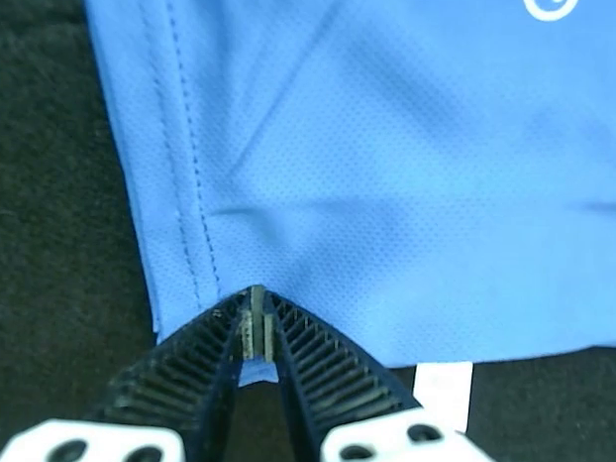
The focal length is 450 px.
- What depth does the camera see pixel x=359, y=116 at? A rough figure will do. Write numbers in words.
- one hundred ten millimetres
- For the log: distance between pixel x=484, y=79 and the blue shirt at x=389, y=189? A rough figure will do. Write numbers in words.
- thirty-four millimetres
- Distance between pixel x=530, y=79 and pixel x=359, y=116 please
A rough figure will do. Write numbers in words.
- forty-two millimetres
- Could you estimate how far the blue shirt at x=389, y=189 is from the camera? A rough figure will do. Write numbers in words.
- one hundred thirteen millimetres
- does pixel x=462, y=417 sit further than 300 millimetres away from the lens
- no
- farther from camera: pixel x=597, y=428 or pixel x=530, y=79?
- pixel x=597, y=428
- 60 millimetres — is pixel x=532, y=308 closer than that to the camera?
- no
